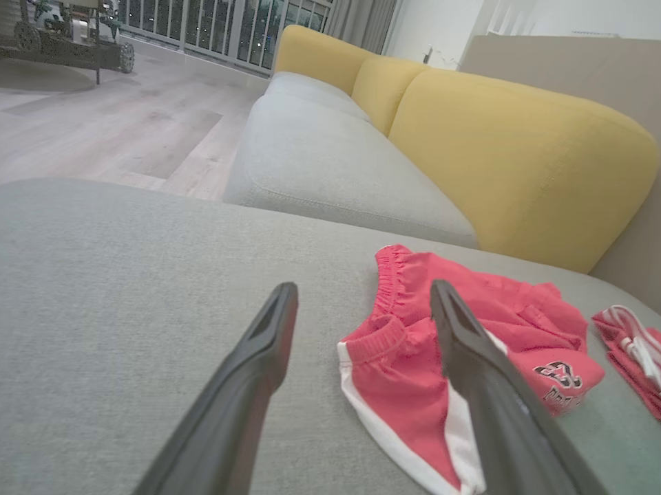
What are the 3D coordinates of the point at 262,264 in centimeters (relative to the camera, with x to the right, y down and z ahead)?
(-6.7, 1.7, 34.2)

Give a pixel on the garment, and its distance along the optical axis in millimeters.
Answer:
(386, 384), 219 millimeters

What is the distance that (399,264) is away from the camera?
0.331m

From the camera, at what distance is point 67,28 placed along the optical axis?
7.661ft

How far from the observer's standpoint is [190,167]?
147.3 cm

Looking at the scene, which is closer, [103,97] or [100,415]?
[100,415]

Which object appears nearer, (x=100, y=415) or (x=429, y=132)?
(x=100, y=415)

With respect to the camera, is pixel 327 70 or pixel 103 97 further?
pixel 327 70

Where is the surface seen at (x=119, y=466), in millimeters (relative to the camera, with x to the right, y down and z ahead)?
(-107, 112, 171)

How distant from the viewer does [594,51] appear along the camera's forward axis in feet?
3.151

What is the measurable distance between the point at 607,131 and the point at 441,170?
499 mm

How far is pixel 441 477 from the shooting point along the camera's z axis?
197mm

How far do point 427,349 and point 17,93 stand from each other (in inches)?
87.72

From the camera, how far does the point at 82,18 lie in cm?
234.0

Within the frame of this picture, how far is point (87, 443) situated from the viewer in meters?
0.176

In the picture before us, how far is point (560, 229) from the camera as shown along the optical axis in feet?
2.373

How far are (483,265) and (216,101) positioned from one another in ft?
8.902

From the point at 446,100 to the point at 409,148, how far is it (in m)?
0.257
